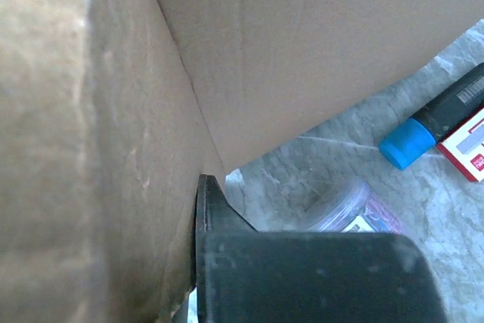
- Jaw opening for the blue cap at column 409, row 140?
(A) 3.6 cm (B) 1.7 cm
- (A) 3.6 cm
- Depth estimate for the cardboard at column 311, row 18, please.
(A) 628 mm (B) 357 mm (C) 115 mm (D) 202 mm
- (C) 115 mm
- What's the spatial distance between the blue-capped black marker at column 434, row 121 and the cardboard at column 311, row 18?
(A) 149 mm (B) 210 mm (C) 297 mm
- (B) 210 mm
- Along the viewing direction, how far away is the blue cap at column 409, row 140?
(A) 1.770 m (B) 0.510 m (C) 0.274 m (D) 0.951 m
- (C) 0.274 m
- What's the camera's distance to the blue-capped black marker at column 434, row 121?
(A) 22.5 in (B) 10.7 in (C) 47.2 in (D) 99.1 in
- (B) 10.7 in
